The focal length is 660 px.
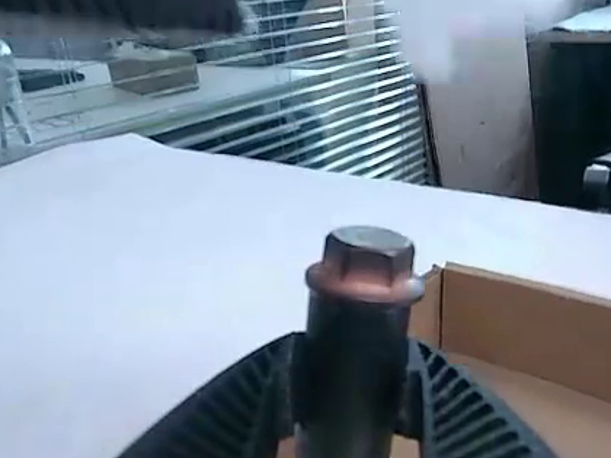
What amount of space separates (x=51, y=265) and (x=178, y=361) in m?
0.194

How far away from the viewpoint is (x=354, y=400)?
0.367 ft

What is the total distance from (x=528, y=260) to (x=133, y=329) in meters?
0.232

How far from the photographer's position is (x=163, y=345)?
362mm

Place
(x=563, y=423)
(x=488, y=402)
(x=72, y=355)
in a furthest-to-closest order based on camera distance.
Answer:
(x=72, y=355)
(x=563, y=423)
(x=488, y=402)

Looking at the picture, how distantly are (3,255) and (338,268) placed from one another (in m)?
0.482

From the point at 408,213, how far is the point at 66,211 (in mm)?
314

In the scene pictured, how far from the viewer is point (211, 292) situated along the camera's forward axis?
1.329ft

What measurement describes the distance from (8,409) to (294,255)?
187 millimetres

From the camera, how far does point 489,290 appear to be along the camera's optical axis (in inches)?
11.04

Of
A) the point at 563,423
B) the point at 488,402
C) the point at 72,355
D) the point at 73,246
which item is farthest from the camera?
the point at 73,246

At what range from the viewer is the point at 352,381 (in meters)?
0.111

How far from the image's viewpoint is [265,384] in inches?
4.27

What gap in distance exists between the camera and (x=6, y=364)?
14.65 inches

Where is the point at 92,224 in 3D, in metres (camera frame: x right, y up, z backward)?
(-0.176, 0.003, -0.563)

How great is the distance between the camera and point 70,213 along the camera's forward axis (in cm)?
60.2

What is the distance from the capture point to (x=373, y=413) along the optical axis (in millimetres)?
113

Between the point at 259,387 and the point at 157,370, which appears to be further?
the point at 157,370

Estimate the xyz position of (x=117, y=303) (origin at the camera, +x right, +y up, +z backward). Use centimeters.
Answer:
(-11.6, -4.6, -41.7)

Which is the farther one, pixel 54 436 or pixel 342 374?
pixel 54 436

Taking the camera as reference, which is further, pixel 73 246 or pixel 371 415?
pixel 73 246

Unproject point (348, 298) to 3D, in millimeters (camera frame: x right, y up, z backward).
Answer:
(7, -11, -107)

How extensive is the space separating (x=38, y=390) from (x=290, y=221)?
21.1 cm
